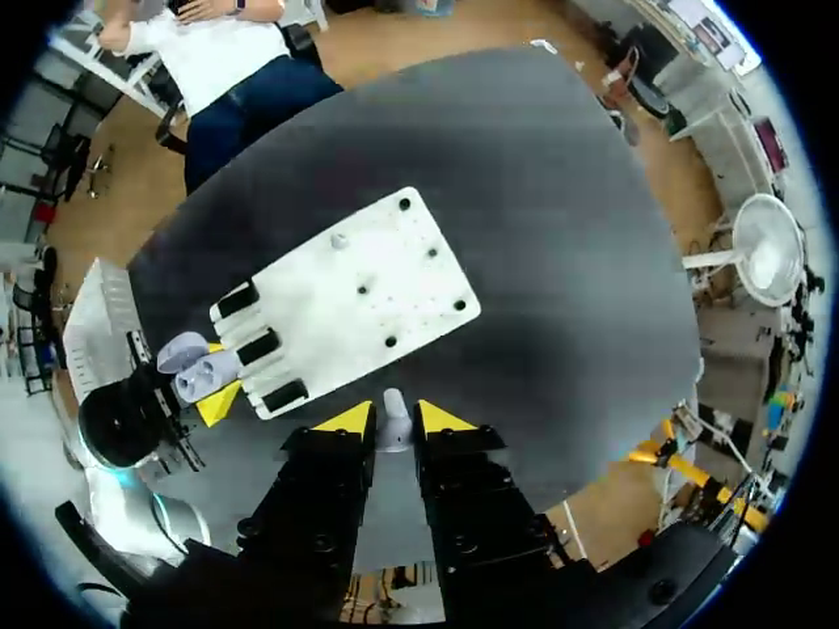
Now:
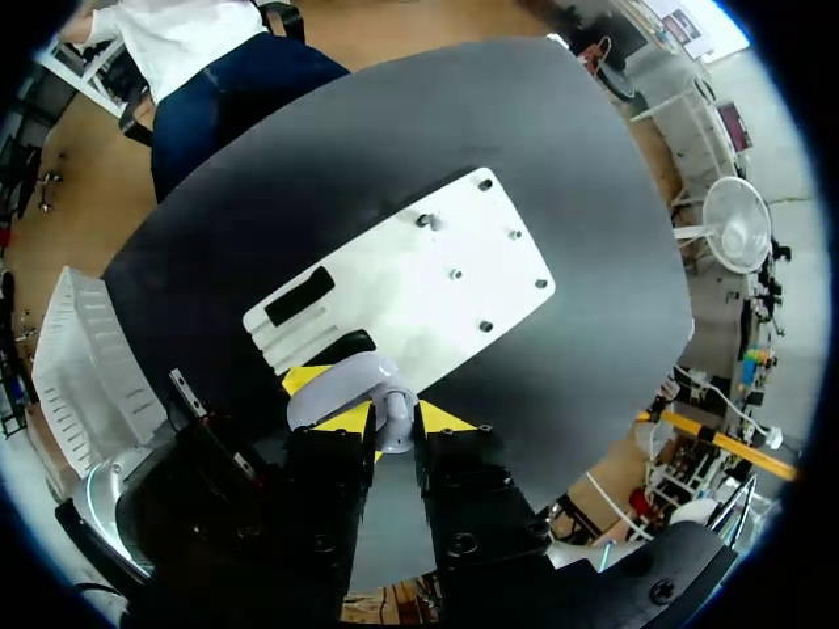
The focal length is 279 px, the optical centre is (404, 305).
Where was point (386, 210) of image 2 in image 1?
[313, 231]
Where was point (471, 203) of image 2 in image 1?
[388, 222]
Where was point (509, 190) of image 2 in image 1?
[433, 208]
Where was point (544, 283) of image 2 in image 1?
[462, 305]
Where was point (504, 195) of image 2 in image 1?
[426, 214]
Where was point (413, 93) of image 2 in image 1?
[355, 120]
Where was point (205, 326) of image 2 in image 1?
[188, 314]
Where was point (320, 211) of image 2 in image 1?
[266, 232]
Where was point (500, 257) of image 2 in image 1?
[413, 275]
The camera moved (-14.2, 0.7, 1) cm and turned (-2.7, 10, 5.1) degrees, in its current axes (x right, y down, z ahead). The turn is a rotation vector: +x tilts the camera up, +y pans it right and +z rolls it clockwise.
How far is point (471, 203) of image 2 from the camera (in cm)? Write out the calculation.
Match in image 1: (388, 222)
Lens distortion: small
With the camera's turn undone = (388, 222) rotated by (2.7, -10, -5.1) degrees = (329, 209)
Disparity in x = 329 - 471 = -142 px
Pixels from centre = 329 - 404 = -75 px
Depth = (focal length × move right - pixels from centre × move ahead) / disparity = (279 × (-14.2) - (-75) × 1) / (-142) = (-3961.8 - (-75)) / (-142) = -3886.8 / (-142) = 27.4 cm
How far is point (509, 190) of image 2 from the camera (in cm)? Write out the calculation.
Match in image 1: (433, 208)
Lens distortion: too large to triangulate
Depth ≈ 27.5 cm
